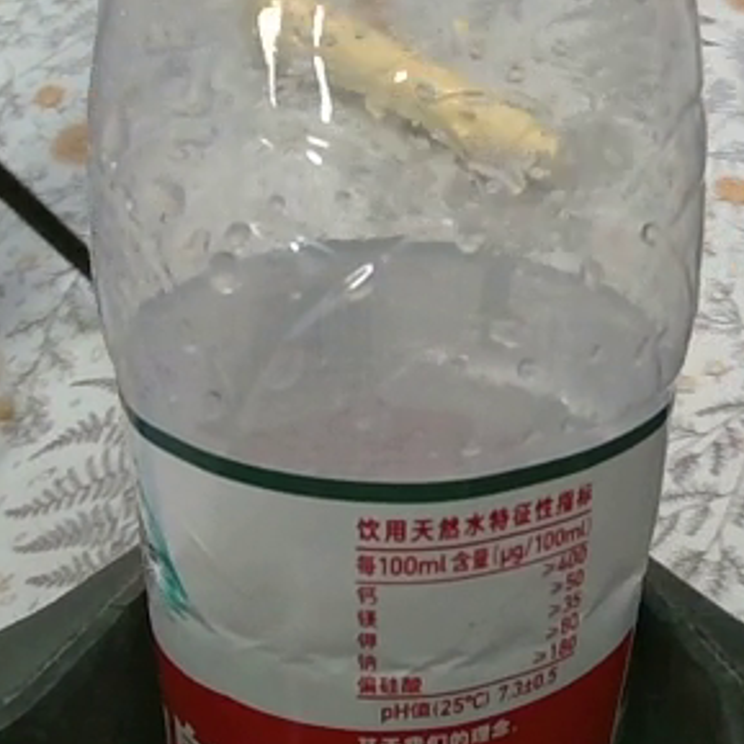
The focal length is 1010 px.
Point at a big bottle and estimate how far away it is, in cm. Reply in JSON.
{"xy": [395, 93], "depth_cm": 8.2}
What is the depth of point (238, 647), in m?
0.097
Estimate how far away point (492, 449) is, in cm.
8.7
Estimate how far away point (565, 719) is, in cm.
10.5
